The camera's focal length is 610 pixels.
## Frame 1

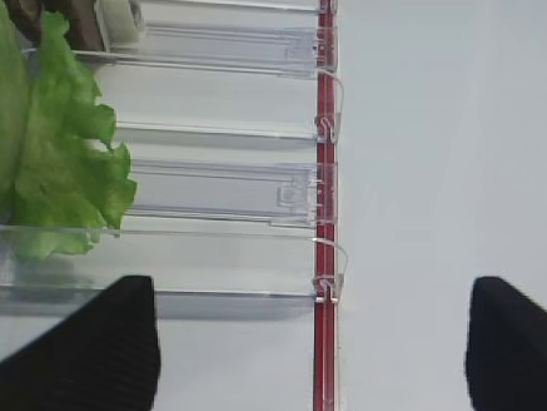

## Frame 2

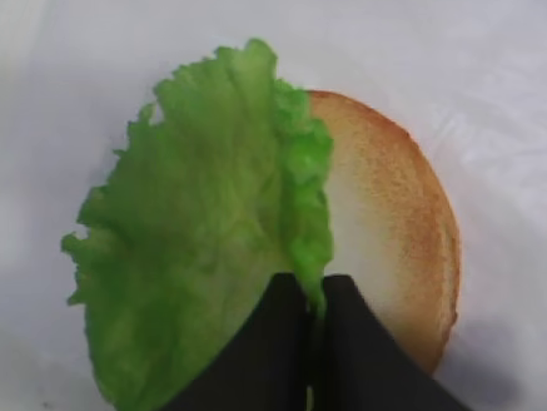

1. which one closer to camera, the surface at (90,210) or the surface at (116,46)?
The closer one is the surface at (90,210).
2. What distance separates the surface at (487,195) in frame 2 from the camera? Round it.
6in, roughly.
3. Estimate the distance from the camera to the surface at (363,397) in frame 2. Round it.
The depth is 3in.
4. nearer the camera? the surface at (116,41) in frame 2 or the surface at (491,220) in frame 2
The surface at (491,220) in frame 2 is closest.
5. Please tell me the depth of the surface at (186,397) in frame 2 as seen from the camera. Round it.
3in from the camera.
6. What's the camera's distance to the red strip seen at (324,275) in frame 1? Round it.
12in from the camera.
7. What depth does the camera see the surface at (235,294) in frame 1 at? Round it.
12in, roughly.
